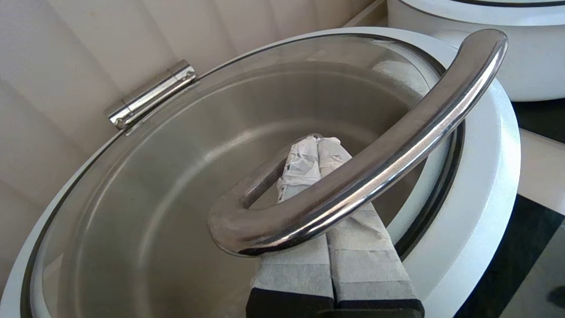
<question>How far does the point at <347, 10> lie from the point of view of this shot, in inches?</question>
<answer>21.7 in</answer>
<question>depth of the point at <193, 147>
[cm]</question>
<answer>36.1 cm</answer>
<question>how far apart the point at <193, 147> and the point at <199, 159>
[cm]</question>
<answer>1.4 cm</answer>
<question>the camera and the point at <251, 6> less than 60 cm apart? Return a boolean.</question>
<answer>True</answer>
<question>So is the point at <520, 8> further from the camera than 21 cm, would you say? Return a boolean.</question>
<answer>True</answer>
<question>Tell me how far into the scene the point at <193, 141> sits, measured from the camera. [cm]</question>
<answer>36.1 cm</answer>
